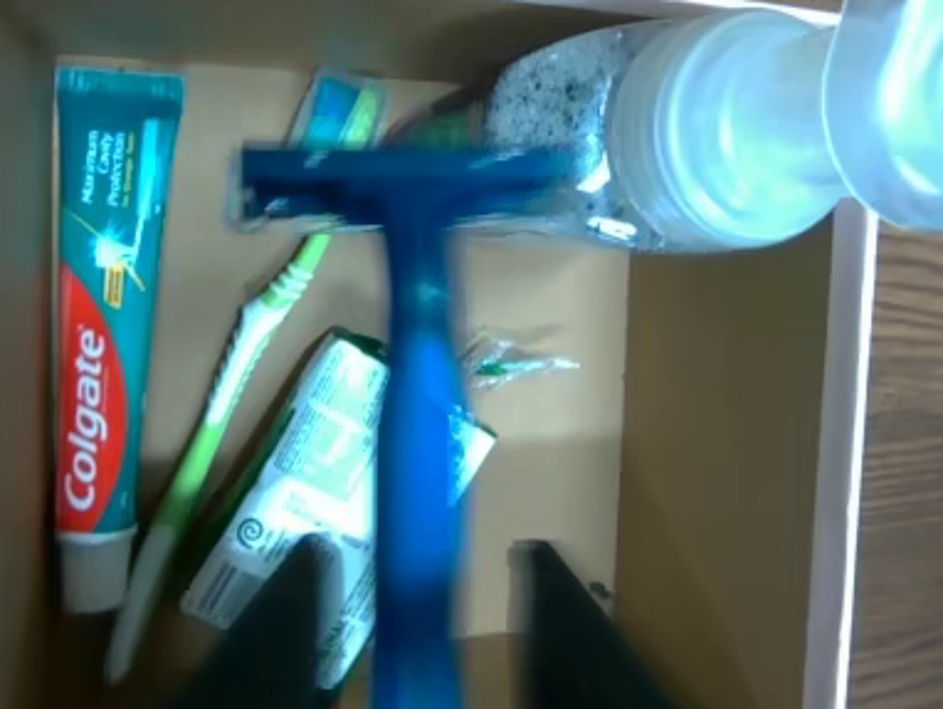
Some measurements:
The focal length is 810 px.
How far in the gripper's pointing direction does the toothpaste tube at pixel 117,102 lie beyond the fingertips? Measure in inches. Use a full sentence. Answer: In the gripper's forward direction, the gap from the tips to the toothpaste tube at pixel 117,102 measures 5.7 inches.
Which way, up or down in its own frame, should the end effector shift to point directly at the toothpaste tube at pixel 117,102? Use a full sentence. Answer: In gripper coordinates, the vertical direction toward the toothpaste tube at pixel 117,102 is up.
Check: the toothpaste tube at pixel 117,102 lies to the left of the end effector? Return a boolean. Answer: True
